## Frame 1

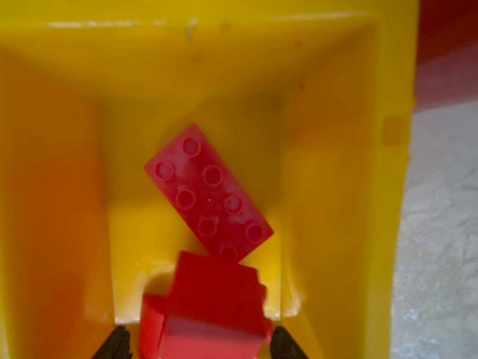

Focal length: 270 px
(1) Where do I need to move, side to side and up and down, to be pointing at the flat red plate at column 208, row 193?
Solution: 0.6 cm right / 3.2 cm up
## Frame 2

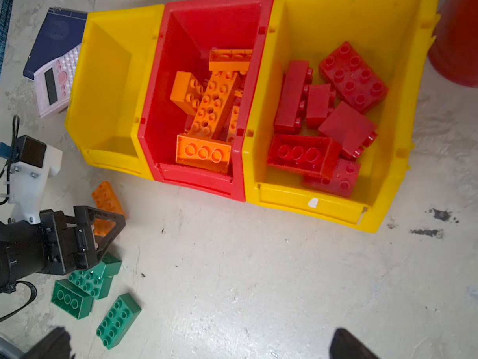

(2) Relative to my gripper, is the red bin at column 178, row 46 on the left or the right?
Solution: left
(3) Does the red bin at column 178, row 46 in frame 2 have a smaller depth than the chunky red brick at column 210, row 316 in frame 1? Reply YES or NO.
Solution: NO
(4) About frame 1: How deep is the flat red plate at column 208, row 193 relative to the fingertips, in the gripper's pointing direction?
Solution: 5.2 cm
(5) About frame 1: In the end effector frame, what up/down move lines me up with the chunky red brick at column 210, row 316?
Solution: 0.2 cm up
